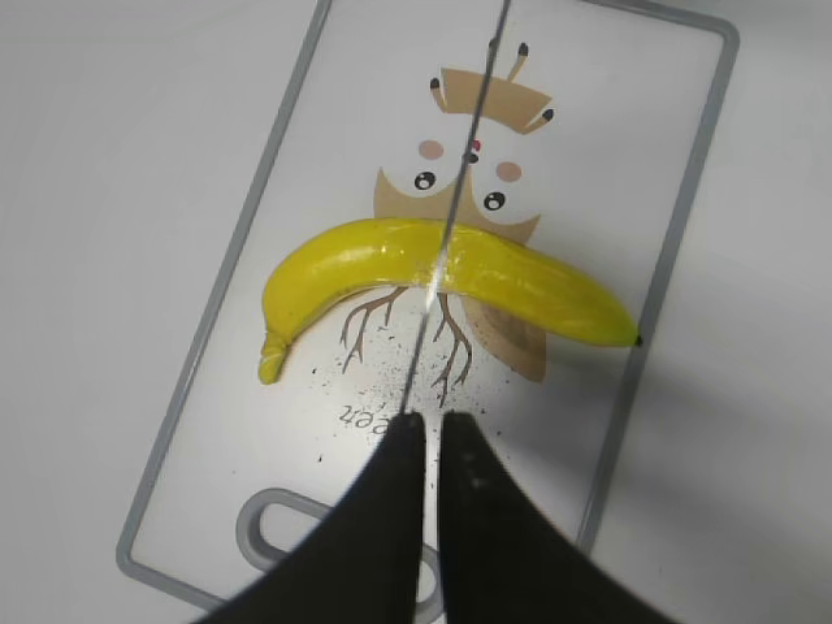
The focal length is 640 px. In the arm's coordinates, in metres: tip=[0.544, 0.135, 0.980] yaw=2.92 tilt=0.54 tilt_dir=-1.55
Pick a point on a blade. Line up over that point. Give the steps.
Blade: at (446, 243)
Spot straight below the gripper: (481, 424)
Gap right in the picture ≈ -0.015 m
Gap up in the picture ≈ 0.084 m
Picture right, in the arm's axes = (cos(yaw), sin(yaw)) = (cos(2.92), sin(2.92)) = (-0.976, 0.220)
Picture up, in the arm's axes = (-sin(yaw), cos(yaw)) = (-0.220, -0.976)
Move = gap right × picture right + gap up × picture up = -0.015 × (-0.976, 0.220) + 0.084 × (-0.220, -0.976) = (-0.004, -0.085) m
New position = tip + move = (0.544, 0.135) + (-0.004, -0.085) = (0.540, 0.050) m
Length of the move = √((-0.004)² + (-0.085)²) = 0.085 m
Lined up before the move (within 0.02 m)? 0.085 ≥ 0.02, so no
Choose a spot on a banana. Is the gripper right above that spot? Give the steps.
Banana: at (356, 256)
Spot straight below the gripper: (481, 424)
Gap right in the picture ≈ -0.056 m
Gap up in the picture ≈ 0.077 m
Picture right, in the arm's axes = (cos(yaw), sin(yaw)) = (cos(2.92), sin(2.92)) = (-0.976, 0.220)
Picture up, in the arm's axes = (-sin(yaw), cos(yaw)) = (-0.220, -0.976)
Move = gap right × picture right + gap up × picture up = -0.056 × (-0.976, 0.220) + 0.077 × (-0.220, -0.976) = (0.038, -0.087) m
New position = tip + move = (0.544, 0.135) + (0.038, -0.087) = (0.582, 0.048) m
Length of the move = √(0.038² + (-0.087)²) = 0.095 m
Lined up (within 0.02 m)? 0.095 ≥ 0.02, so no
